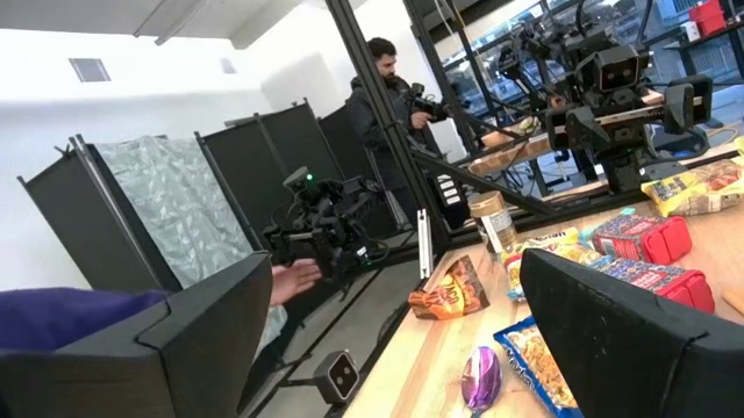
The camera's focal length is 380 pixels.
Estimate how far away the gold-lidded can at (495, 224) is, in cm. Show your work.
Actual size ~ 5.8 cm
Opposite edges: (479, 231), (511, 218)
Apparent size = sqrt((511 - 479)**2 + (231 - 218)**2) = 35 px
Distance from the camera = focal length * actual size / apparent size = 380 * 5.8 / 35 = 63.0 cm
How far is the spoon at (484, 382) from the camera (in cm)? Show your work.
Actual size ~ 3.8 cm
Opposite edges: (462, 382), (500, 382)
Apparent size = 500 - 462 = 38 px
Distance from the camera = focal length * actual size / apparent size = 380 * 3.8 / 38 = 38.0 cm
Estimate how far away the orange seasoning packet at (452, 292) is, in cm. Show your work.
Actual size ~ 10.8 cm
Opposite edges: (414, 312), (478, 280)
Apparent size = sqrt((478 - 414)**2 + (312 - 280)**2) = 72 px
Distance from the camera = focal length * actual size / apparent size = 380 * 10.8 / 72 = 57.0 cm
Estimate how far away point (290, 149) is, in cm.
337.0
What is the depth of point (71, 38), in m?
2.883
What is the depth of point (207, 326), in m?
0.071
